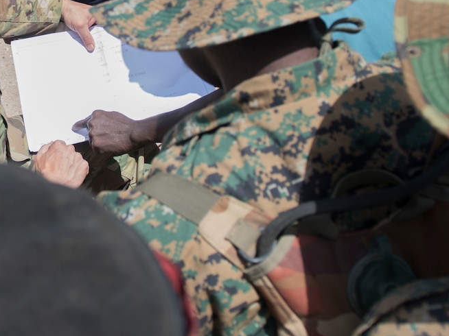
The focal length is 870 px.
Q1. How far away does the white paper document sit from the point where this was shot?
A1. Around 1.57m

